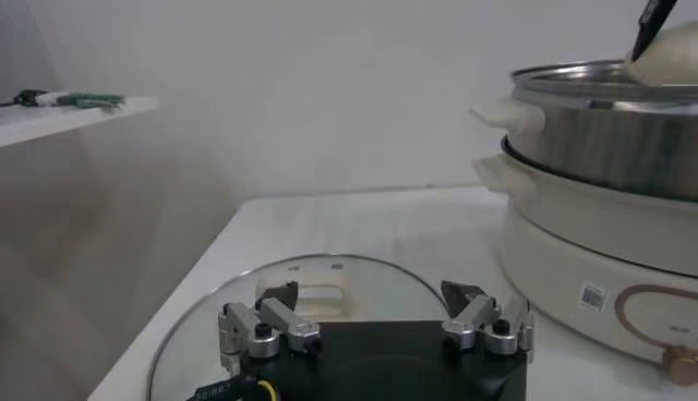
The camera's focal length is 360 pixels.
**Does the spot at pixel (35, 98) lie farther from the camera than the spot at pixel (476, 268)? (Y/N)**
Y

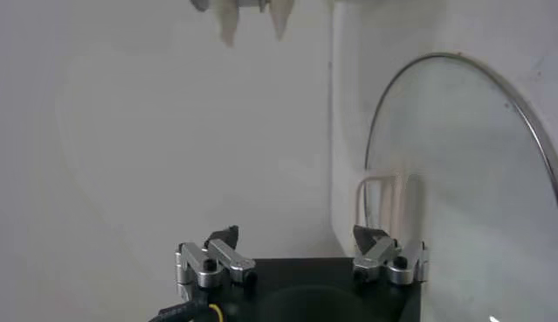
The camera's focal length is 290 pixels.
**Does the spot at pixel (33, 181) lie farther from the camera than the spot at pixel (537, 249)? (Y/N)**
Y

